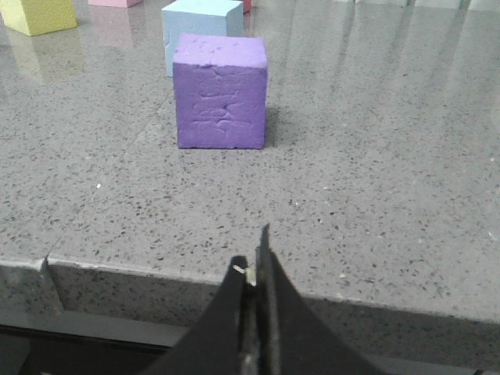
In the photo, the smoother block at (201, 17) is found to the left of the gripper.
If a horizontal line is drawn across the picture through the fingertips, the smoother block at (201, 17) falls above it.
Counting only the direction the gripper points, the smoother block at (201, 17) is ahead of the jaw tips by 25.9 centimeters.
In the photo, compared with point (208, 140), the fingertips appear lower.
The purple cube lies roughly 15.4 centimeters from the fingertips.
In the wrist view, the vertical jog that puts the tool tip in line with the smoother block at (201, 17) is 8.4 centimeters up.
